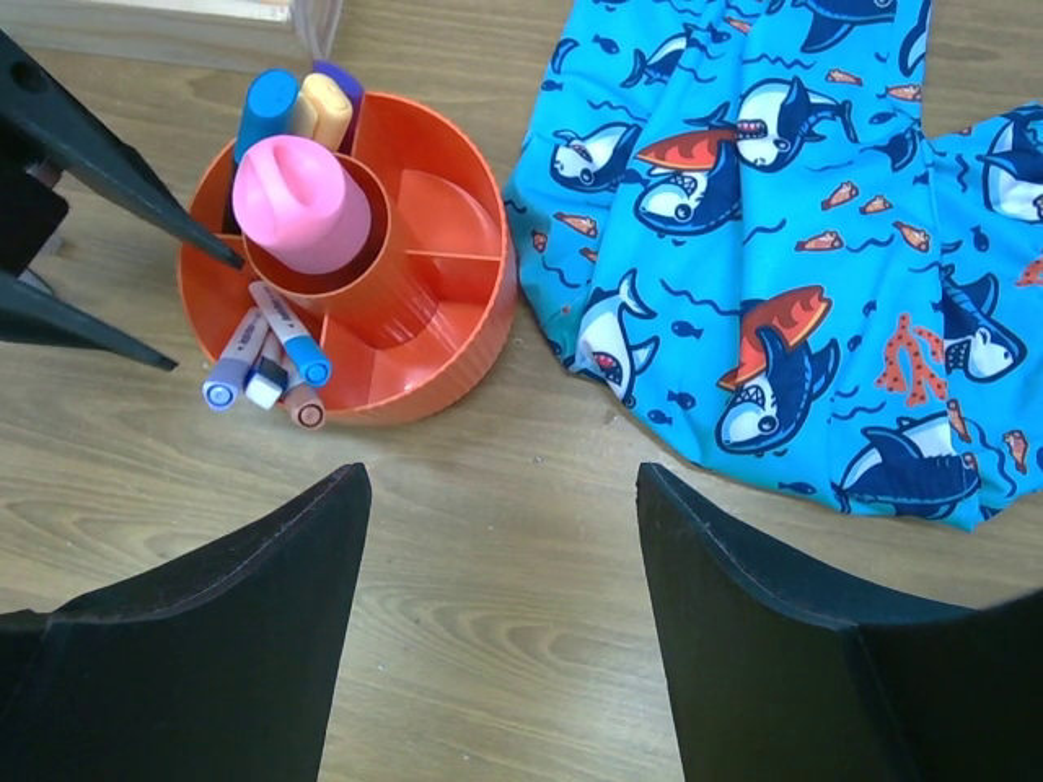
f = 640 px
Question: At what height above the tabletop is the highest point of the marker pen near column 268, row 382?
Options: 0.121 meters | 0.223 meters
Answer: 0.121 meters

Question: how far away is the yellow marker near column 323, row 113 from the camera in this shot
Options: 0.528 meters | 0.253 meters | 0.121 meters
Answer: 0.253 meters

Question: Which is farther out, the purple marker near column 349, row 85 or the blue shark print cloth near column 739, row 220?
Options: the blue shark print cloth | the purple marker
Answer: the blue shark print cloth

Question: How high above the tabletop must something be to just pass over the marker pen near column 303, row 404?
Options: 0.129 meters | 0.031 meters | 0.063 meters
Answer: 0.129 meters

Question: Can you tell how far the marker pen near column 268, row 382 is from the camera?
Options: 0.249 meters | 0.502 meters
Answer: 0.249 meters

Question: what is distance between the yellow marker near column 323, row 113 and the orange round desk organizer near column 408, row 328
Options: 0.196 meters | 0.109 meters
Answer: 0.109 meters

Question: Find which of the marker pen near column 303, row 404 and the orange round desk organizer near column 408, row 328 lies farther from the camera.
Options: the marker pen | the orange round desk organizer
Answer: the orange round desk organizer

